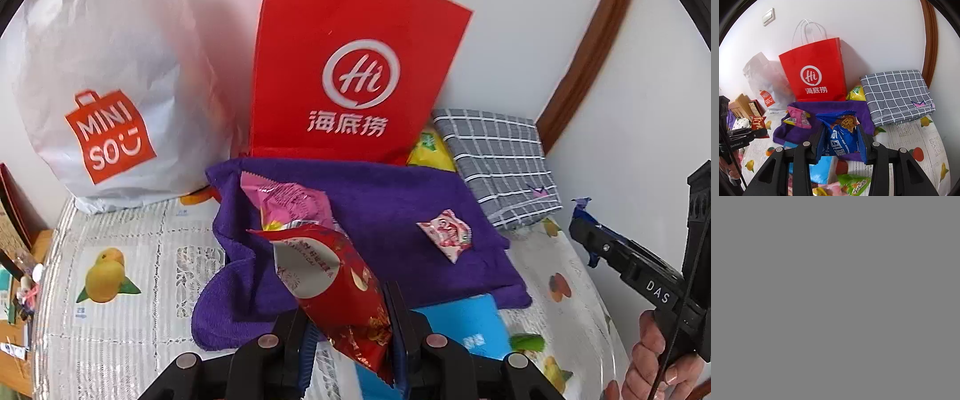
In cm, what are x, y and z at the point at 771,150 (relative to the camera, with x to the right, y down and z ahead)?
(-27.5, 18.7, 25.1)

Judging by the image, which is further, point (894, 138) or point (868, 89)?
point (868, 89)

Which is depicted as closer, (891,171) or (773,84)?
(891,171)

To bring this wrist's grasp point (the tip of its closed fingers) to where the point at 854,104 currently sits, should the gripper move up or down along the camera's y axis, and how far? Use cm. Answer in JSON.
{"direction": "up", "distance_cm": 2.8}

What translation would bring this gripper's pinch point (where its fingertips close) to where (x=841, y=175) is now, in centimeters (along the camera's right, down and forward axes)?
(-0.1, 12.9, 3.3)

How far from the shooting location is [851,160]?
21.8 cm

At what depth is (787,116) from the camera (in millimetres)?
345

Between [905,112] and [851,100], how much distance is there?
217mm

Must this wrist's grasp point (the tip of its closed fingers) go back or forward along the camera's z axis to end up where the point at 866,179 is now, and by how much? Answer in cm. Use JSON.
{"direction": "forward", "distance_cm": 2.7}

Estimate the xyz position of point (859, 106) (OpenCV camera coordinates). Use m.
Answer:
(0.068, 0.013, 0.340)

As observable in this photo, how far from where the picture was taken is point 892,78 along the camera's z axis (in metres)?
0.357

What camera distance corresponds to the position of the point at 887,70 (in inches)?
15.31

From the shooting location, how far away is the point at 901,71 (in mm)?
353

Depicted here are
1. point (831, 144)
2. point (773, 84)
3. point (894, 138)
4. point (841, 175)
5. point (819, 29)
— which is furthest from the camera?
point (773, 84)

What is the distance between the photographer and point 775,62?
1.229 feet

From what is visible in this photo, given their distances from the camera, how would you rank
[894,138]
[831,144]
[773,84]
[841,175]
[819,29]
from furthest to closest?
[773,84] > [819,29] > [894,138] > [841,175] > [831,144]

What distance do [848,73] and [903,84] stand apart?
0.858ft

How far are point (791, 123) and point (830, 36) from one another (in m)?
0.370

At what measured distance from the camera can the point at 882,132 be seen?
27.1 centimetres

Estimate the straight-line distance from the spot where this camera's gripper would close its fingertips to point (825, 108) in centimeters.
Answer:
26.4

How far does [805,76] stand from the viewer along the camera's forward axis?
1.037 ft

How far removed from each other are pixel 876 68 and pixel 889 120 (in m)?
0.248

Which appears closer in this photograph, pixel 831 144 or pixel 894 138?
pixel 831 144

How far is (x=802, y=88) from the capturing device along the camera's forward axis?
35.8cm

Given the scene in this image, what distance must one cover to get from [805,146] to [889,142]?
261 mm

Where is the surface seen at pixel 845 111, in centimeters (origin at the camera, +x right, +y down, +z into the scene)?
(0.5, 1.2, 11.7)

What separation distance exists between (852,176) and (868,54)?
17.01 inches
